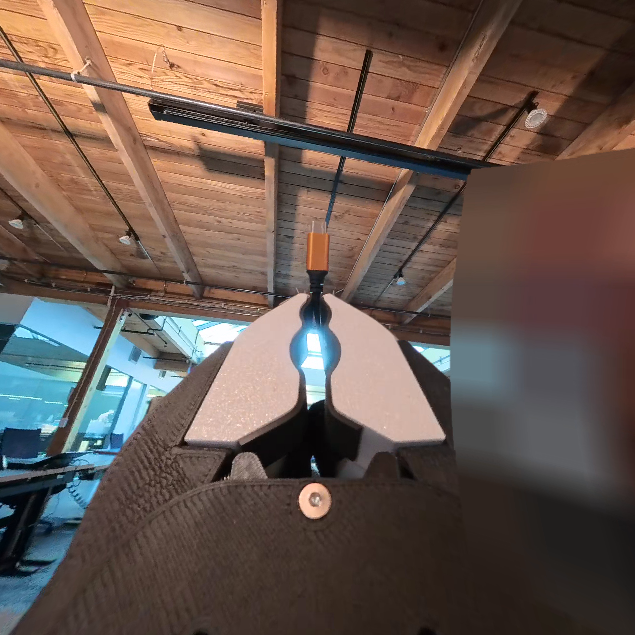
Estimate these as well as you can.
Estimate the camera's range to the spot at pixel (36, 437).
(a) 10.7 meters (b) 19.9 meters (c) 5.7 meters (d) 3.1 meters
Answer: (d) 3.1 meters
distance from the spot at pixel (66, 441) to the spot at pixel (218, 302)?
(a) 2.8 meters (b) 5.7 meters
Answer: (a) 2.8 meters
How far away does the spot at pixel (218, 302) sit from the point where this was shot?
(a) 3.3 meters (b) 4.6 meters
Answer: (b) 4.6 meters
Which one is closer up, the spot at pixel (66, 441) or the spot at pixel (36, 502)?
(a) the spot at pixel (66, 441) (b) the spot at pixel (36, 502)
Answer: (b) the spot at pixel (36, 502)
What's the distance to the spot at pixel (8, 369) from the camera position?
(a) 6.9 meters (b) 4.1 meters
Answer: (b) 4.1 meters
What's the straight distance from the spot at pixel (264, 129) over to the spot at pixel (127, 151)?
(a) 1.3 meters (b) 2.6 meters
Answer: (a) 1.3 meters
